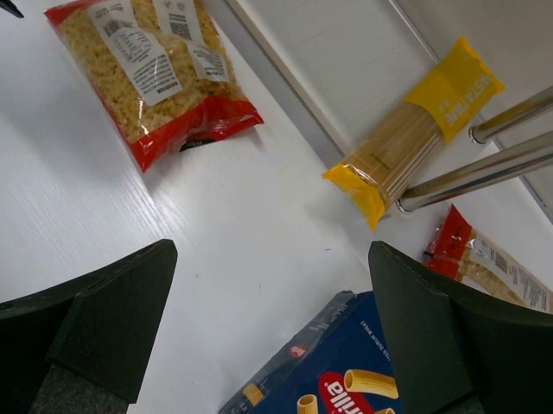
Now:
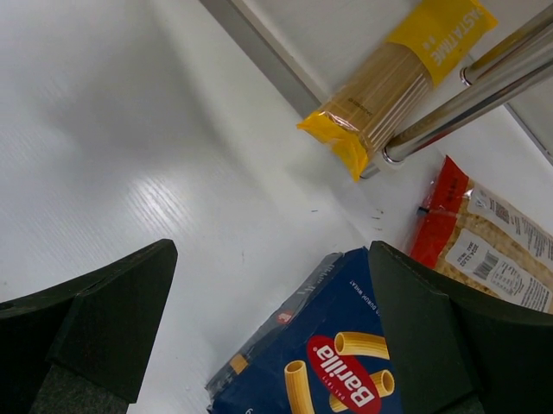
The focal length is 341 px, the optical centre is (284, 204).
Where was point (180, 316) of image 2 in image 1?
[198, 343]
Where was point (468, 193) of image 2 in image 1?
[471, 242]
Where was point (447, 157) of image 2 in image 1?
[452, 206]
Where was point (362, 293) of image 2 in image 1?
[371, 333]
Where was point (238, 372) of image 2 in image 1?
[253, 402]
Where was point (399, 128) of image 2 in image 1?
[414, 181]
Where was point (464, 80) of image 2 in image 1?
[472, 138]
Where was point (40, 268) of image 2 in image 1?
hidden
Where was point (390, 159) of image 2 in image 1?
[402, 209]
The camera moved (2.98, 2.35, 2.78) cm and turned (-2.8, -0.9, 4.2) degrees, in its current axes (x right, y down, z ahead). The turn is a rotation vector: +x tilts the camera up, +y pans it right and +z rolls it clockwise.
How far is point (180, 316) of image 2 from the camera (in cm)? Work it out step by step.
Same point in image 1: (198, 343)
Lens distortion: small
With the camera's turn undone = (198, 343) rotated by (2.8, 0.9, -4.2) degrees = (215, 329)
Shift in x = 215 - 180 = 35 px
Pixels from centre = 215 - 284 = -69 px
Depth = (focal length * move right - pixels from centre * move ahead) / shift = (341 * 2.98 - (-69) * 2.78) / 35 = (1016.18 - (-191.82)) / 35 = 1208 / 35 = 34.5 cm
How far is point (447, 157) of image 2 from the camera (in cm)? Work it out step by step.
Same point in image 1: (452, 206)
Lens distortion: small
With the camera's turn undone = (452, 206) rotated by (2.8, 0.9, -4.2) degrees = (458, 177)
Shift in y = 177 - 157 = 20 px
Pixels from centre = 177 - 204 = -27 px
Depth = (focal length * move down - pixels from centre * move ahead) / shift = (341 * 2.35 - (-27) * 2.78) / 20 = (801.35 - (-75.06)) / 20 = 876.41 / 20 = 43.8 cm
